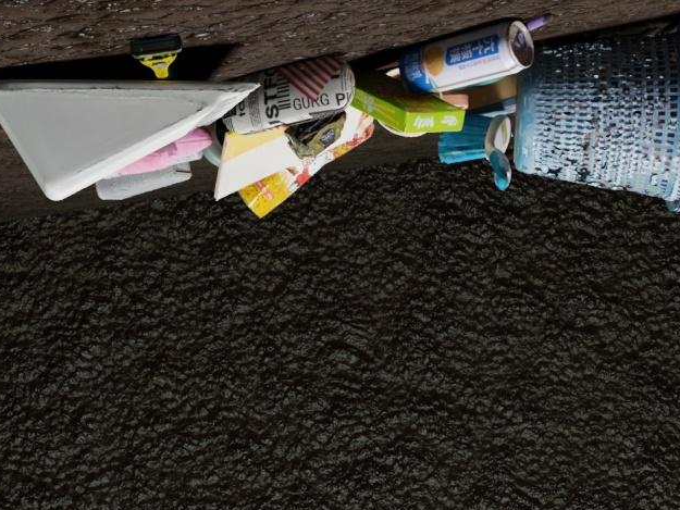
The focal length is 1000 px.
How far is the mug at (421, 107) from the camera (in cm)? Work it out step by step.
Edges: (366, 83), (461, 129)
Actual span: about 13.0 cm
Apparent span = sqrt((461 - 366)^2 + (129 - 83)^2) = 106 px
Distance from the camera = focal length * actual span / apparent span = 1000 * 13.0 / 106 = 122.6 cm
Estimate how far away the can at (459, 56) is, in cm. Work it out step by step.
Edges: (402, 79), (532, 40)
Actual span: about 14.2 cm
Apparent span = sqrt((532 - 402)^2 + (79 - 40)^2) = 136 px
Distance from the camera = focal length * actual span / apparent span = 1000 * 14.2 / 136 = 104.4 cm
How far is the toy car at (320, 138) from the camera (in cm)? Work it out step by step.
Edges: (286, 135), (346, 115)
Actual span: about 7.3 cm
Apparent span = sqrt((346 - 286)^2 + (135 - 115)^2) = 63 px
Distance from the camera = focal length * actual span / apparent span = 1000 * 7.3 / 63 = 115.9 cm
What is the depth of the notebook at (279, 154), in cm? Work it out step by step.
Edges: (215, 179), (373, 118)
Actual span: about 20.5 cm
Apparent span = sqrt((373 - 215)^2 + (179 - 118)^2) = 169 px
Distance from the camera = focal length * actual span / apparent span = 1000 * 20.5 / 169 = 121.3 cm
